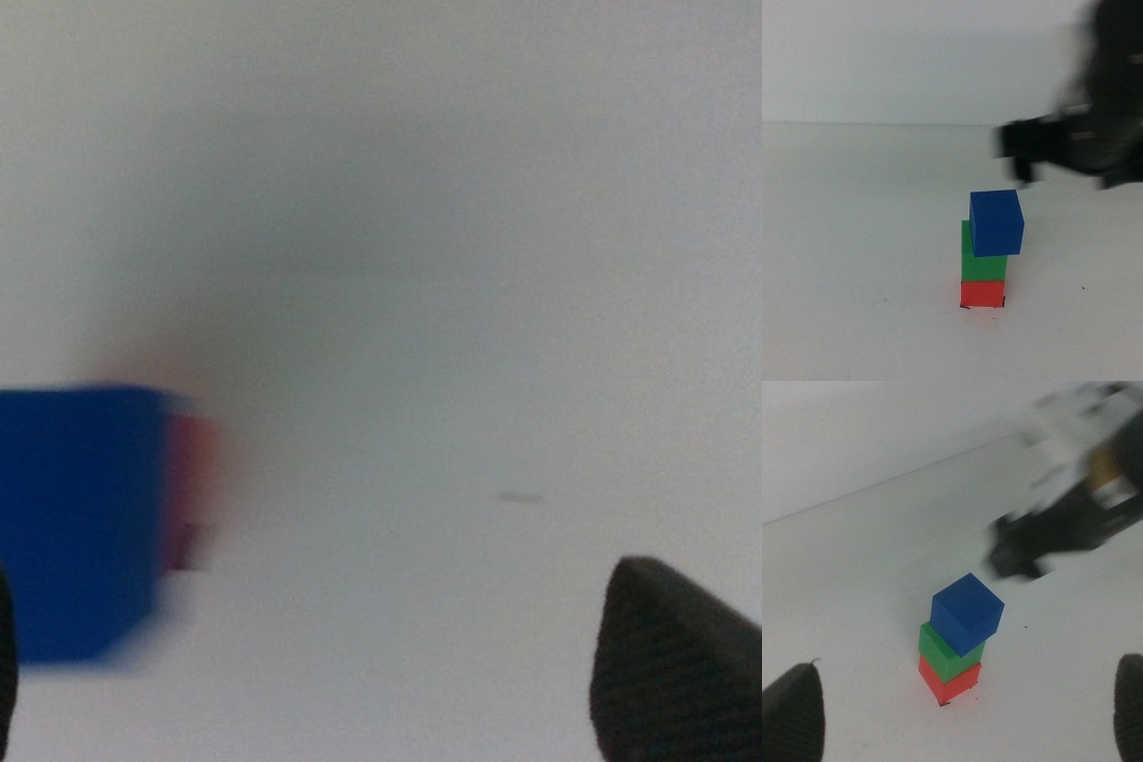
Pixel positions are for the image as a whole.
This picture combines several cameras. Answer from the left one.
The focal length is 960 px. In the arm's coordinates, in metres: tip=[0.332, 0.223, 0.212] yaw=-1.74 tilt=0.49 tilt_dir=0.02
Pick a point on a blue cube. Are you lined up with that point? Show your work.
Blue cube: pixel (4, 521)
Spot straight below the gripper: (333, 552)
Error right in the image ≈ -0.059 m
Error up in the image ≈ 0.012 m
Image right, in the arm's axes = (cos(yaw), sin(yaw)) = (cos(-1.74), sin(-1.74)) = (-0.168, -0.986)
Image up, in the arm's axes = (-sin(yaw), cos(yaw)) = (0.986, -0.168)
Move = error right × image right + error up × image up = -0.059 × (-0.168, -0.986) + 0.012 × (0.986, -0.168) = (0.022, 0.056) m
Target = tip + move = (0.332, 0.223) + (0.022, 0.056) = (0.354, 0.279) m
Distance to move = √(0.022² + 0.056²) = 0.060 m
Lined up (within 0.02 m)? 0.060 ≥ 0.02, so no
